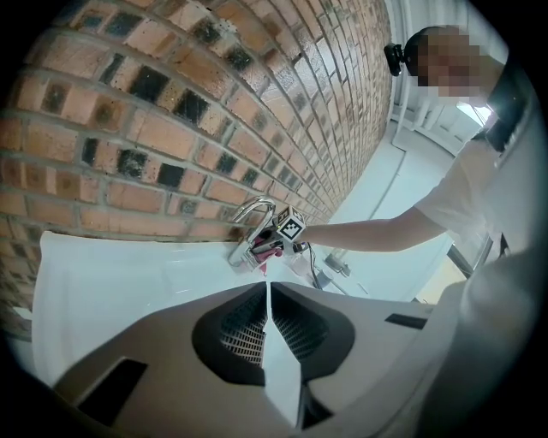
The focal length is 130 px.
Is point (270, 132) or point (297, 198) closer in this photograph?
point (270, 132)

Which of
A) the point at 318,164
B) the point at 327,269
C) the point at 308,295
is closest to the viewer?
the point at 308,295

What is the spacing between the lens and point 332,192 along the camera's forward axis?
3.031 ft

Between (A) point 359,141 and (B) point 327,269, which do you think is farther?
(B) point 327,269

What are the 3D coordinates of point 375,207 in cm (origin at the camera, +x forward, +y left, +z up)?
(123.4, -119.3, 11.6)

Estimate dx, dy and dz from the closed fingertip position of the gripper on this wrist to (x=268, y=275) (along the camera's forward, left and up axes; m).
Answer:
(0.396, 0.019, -0.185)

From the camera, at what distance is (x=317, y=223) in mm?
1176

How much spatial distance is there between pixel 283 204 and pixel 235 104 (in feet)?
1.319

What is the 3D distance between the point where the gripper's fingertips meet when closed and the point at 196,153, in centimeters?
24.7

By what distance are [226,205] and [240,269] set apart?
9.01 inches

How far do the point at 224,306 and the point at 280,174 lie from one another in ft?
1.296

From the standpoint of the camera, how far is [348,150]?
0.659 meters

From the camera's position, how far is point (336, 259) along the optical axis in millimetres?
1120

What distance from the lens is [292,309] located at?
2.99 inches

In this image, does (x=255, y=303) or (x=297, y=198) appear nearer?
(x=255, y=303)

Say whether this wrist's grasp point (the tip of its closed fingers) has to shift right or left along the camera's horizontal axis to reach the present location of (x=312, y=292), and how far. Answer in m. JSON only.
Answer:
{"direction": "right", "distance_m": 0.021}

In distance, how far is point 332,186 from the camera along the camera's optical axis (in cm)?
83.6

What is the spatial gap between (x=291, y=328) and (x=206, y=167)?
0.284 metres

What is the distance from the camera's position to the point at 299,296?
0.077 m

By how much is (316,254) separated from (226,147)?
1200 millimetres

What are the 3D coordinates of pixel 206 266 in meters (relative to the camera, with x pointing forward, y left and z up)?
(0.336, 0.185, -0.142)

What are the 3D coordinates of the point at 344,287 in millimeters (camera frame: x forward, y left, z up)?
(915, -617, -591)

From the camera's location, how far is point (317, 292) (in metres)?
0.079

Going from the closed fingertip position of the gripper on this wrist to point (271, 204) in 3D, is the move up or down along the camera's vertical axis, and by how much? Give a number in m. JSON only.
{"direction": "up", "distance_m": 0.087}

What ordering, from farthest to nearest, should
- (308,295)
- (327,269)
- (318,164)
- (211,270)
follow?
(327,269)
(318,164)
(211,270)
(308,295)

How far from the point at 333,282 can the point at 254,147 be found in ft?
3.398

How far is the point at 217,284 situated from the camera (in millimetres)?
324
